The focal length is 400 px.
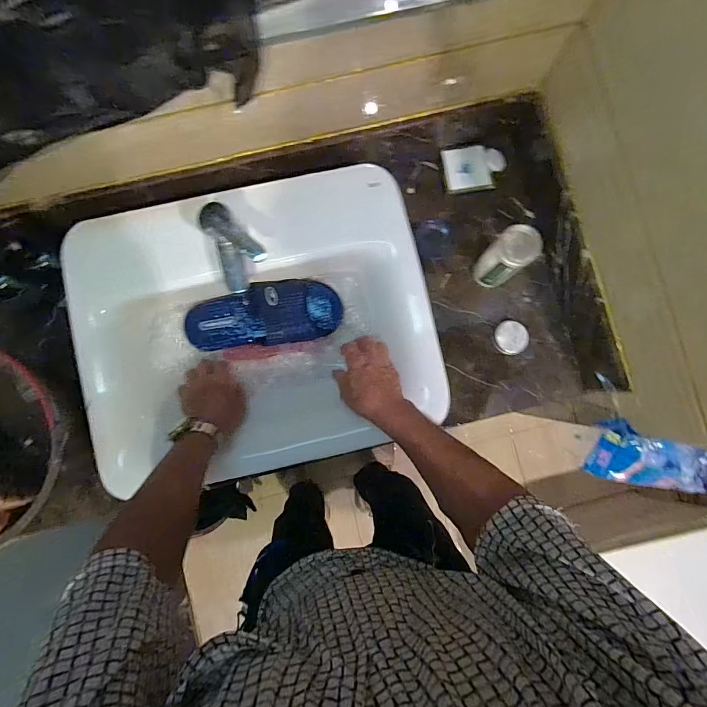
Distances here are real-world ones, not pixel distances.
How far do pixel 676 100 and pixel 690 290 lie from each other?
0.218 metres

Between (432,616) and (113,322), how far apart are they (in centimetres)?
63.7

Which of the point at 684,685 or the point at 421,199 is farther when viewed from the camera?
the point at 421,199

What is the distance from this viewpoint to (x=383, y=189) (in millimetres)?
646

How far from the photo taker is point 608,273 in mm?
612

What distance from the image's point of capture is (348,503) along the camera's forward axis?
55.08 inches

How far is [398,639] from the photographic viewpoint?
31.0cm

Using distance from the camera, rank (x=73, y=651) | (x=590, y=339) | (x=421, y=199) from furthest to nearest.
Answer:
(x=421, y=199), (x=590, y=339), (x=73, y=651)

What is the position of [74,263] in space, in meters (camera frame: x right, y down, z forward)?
(-0.455, -0.146, 0.646)

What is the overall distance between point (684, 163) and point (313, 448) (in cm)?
64.2

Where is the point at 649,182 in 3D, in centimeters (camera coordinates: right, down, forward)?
(37.9, -22.0, 50.9)

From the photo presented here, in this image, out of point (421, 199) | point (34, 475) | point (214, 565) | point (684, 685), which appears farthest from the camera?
point (214, 565)

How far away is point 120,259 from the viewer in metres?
0.664

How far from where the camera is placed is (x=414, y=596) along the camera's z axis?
1.234ft

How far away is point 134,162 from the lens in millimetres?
696

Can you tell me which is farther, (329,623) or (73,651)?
(329,623)

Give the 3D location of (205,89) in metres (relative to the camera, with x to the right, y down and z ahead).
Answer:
(-0.183, -0.325, 0.489)

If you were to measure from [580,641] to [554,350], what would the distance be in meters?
0.538

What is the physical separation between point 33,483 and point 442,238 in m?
0.753

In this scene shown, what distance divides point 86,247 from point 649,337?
0.877 metres

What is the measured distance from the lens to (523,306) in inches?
29.18

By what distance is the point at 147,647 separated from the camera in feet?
0.994

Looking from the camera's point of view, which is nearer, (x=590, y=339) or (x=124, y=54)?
(x=124, y=54)
